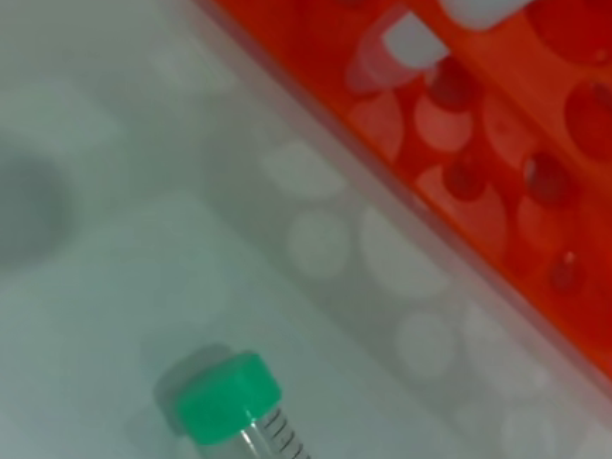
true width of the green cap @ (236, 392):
2.1 centimetres
